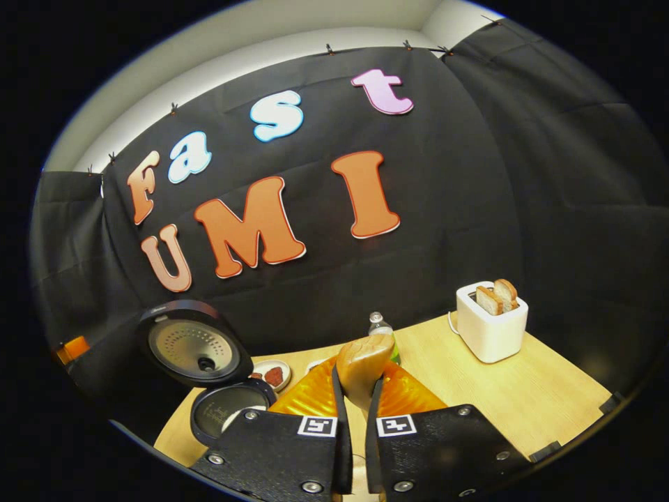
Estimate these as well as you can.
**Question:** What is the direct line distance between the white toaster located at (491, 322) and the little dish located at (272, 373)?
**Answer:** Best guess: 693 mm.

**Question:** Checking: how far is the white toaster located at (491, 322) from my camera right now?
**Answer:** Close to 363 mm.

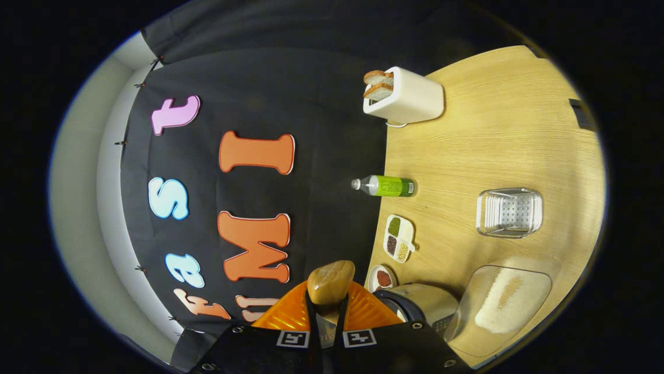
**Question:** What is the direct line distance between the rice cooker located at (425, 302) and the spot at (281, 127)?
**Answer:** Best guess: 761 mm.

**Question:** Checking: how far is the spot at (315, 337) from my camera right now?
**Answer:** Close to 60 mm.

